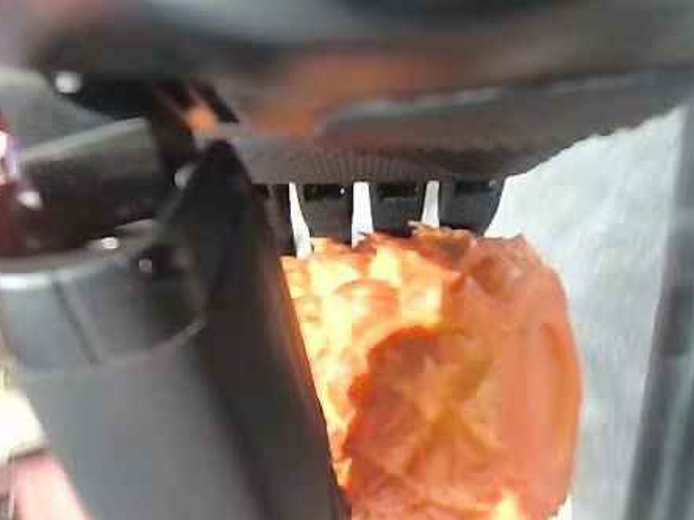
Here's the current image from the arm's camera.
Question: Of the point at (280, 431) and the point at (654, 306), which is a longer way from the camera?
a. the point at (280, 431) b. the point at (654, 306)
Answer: b

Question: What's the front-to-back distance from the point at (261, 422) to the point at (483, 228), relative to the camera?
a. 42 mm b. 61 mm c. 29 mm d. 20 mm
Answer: b

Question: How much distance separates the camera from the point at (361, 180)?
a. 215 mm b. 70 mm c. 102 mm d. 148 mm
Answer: c

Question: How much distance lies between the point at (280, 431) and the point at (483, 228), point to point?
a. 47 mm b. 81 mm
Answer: b

